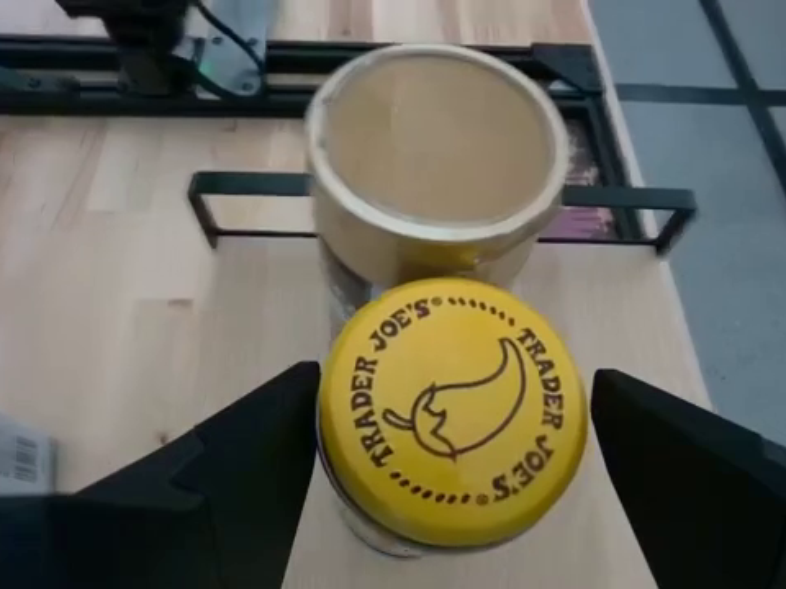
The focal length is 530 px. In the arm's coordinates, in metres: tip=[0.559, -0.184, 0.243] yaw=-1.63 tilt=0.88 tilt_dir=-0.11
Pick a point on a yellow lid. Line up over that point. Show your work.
Yellow lid: at (452, 398)
Where the gripper would land: (461, 389)
Gap right in the image ~ -0.005 m
Gap up in the image ~ -0.008 m
Image right, in the arm's axes = (cos(yaw), sin(yaw)) = (cos(-1.63), sin(-1.63)) = (-0.059, -0.998)
Image up, in the arm's axes = (-sin(yaw), cos(yaw)) = (0.998, -0.059)
Move = gap right * image right + gap up * image up = -0.005 * (-0.059, -0.998) + (-0.008) * (0.998, -0.059) = (-0.008, 0.005) m
New position = tip + move = (0.559, -0.184) + (-0.008, 0.005) = (0.551, -0.179) m
Length of the move = sqrt((-0.008)**2 + 0.005**2) = 0.009 m
Already lined up (within 0.02 m)? 0.009 < 0.02, so yes
